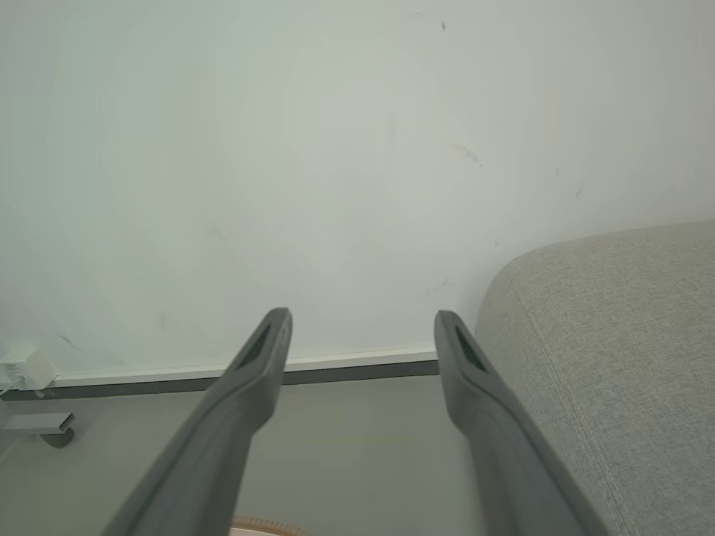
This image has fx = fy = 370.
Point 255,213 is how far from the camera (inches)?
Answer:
24.3 in
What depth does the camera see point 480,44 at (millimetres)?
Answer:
472 mm
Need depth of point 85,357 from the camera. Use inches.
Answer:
32.9 in
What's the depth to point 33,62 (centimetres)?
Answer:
54.2 cm
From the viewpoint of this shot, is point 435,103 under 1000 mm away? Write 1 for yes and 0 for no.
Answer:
1
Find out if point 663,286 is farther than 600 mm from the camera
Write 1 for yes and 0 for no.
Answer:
0
